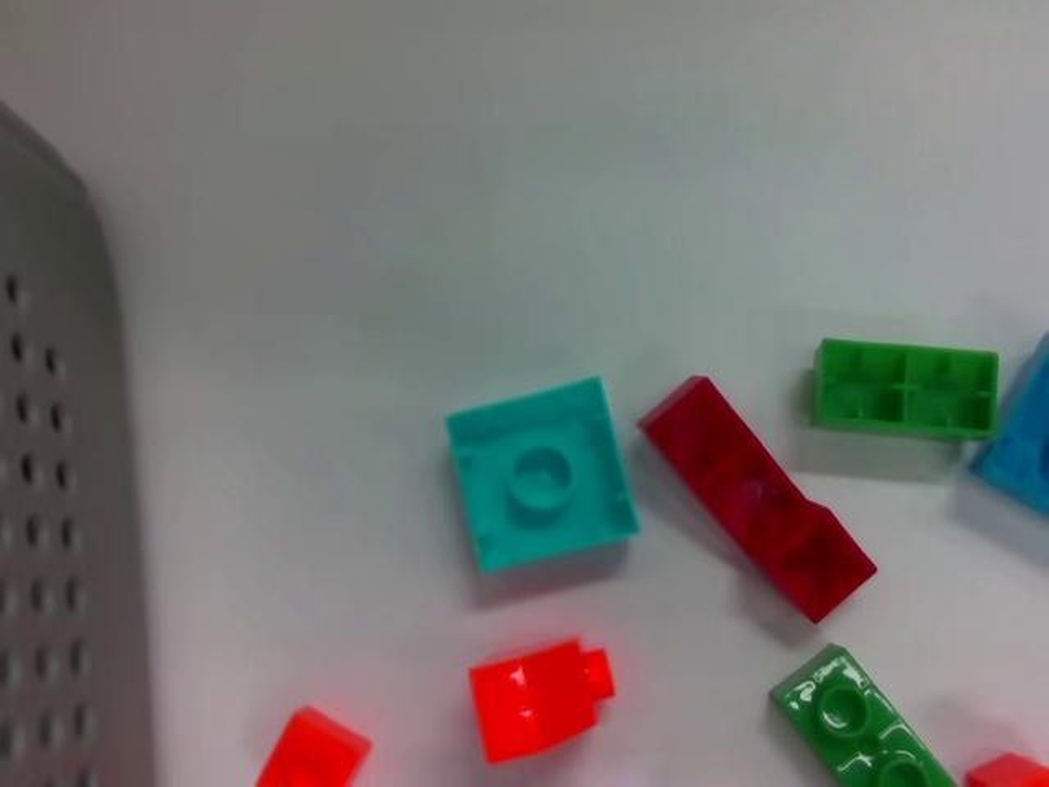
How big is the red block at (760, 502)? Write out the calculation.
Physical size ≈ 4.9 cm
Opposite edges: (666, 399), (846, 596)
Size in pixels = √((846 − 666)² + (596 − 399)²) = 267 px
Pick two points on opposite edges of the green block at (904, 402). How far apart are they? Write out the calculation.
Physical size ≈ 1.6 cm
Opposite edges: (902, 433), (909, 347)
Size in pixels = √((909 − 902)² + (433 − 347)²) = 86 px
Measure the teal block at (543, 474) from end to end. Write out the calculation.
Physical size ≈ 3.1 cm
Opposite edges: (465, 494), (621, 455)
Size in pixels = √((621 − 465)² + (494 − 455)²) = 161 px
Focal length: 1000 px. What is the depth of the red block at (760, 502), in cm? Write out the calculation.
Depth = focal length × physical size ÷ size in pixels = 1000 × 4.9 ÷ 267 = 18.4 cm
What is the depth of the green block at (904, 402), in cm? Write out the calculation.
Depth = focal length × physical size ÷ size in pixels = 1000 × 1.6 ÷ 86 = 18.6 cm
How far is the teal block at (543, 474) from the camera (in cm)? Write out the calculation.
Depth = focal length × physical size ÷ size in pixels = 1000 × 3.1 ÷ 161 = 19.3 cm
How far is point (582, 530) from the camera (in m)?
0.190
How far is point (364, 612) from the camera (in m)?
0.200
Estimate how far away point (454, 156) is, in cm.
21.2
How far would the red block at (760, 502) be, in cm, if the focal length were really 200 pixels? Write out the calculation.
Depth = focal length × physical size ÷ size in pixels = 200 × 4.9 ÷ 267 = 3.7 cm
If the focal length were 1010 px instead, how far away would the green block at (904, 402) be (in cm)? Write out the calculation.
Depth = focal length × physical size ÷ size in pixels = 1010 × 1.6 ÷ 86 = 18.8 cm
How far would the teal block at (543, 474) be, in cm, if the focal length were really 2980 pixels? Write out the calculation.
Depth = focal length × physical size ÷ size in pixels = 2980 × 3.1 ÷ 161 = 57.4 cm
